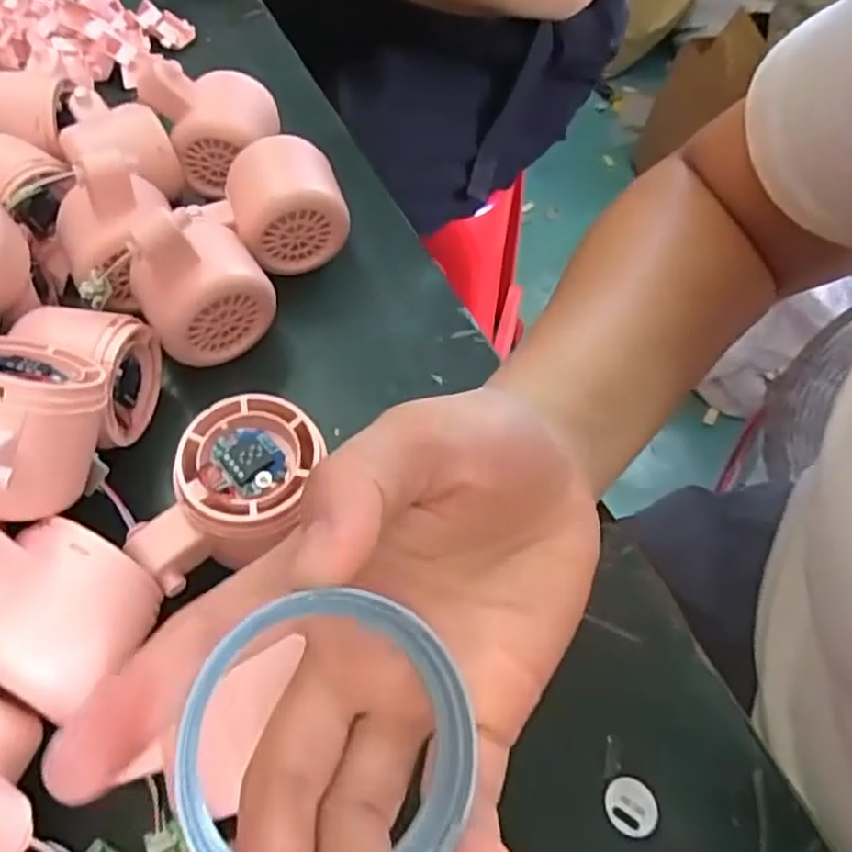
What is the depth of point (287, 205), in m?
0.360
